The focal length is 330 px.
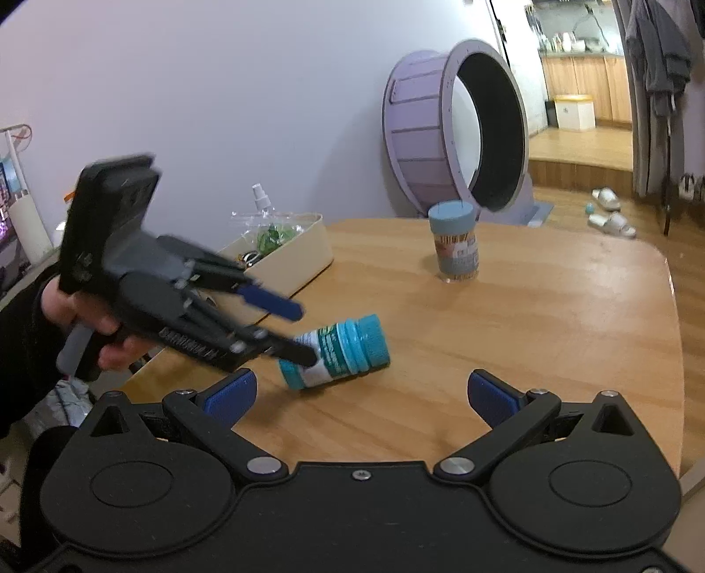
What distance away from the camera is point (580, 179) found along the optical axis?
5.167 ft

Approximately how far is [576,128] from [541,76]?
683 millimetres

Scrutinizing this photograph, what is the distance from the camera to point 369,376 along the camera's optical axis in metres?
0.284

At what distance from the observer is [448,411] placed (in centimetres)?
23.0

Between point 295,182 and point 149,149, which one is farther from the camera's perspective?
point 295,182

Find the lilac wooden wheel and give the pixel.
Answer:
(458, 132)

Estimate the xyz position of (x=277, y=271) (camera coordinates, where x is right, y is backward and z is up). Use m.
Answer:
(-0.105, -0.405, 0.026)

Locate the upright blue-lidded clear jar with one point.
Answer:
(456, 245)

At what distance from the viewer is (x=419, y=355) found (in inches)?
11.30

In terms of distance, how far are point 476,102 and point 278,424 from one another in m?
1.773

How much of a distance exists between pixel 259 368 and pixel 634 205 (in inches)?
76.80

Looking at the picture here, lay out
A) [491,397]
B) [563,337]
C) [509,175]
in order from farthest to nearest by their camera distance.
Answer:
[509,175], [563,337], [491,397]

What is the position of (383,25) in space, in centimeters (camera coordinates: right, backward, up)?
(9.9, -110.7, 118.8)

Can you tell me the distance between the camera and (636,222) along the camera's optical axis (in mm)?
1165

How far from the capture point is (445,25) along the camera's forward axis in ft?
4.425

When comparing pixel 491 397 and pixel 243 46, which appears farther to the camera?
pixel 243 46

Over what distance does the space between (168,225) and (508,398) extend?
991mm

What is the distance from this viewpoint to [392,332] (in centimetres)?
32.3

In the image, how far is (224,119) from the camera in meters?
0.852
